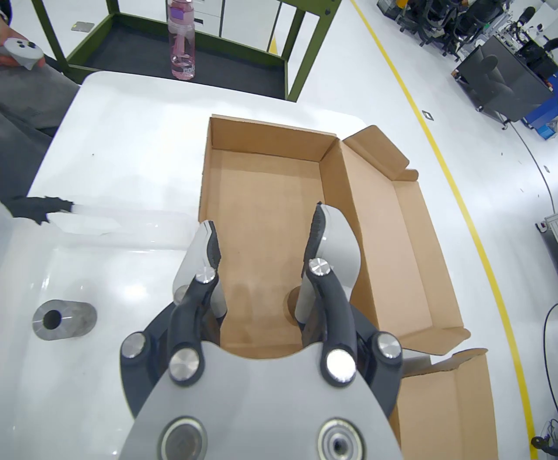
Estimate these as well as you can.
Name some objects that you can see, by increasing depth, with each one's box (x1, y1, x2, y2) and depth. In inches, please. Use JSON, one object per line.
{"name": "gray metal cylinder", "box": [32, 300, 97, 341], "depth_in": 7.6}
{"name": "open cardboard box", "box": [199, 115, 470, 448], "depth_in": 14.1}
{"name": "pink water bottle", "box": [167, 0, 195, 80], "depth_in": 20.1}
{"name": "green metal cart", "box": [31, 0, 341, 101], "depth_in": 26.3}
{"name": "white drawer cabinet", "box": [194, 10, 221, 36], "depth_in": 55.1}
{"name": "white drawer cabinet", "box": [221, 0, 280, 51], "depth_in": 55.5}
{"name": "black office chair", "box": [396, 0, 460, 47], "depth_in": 107.7}

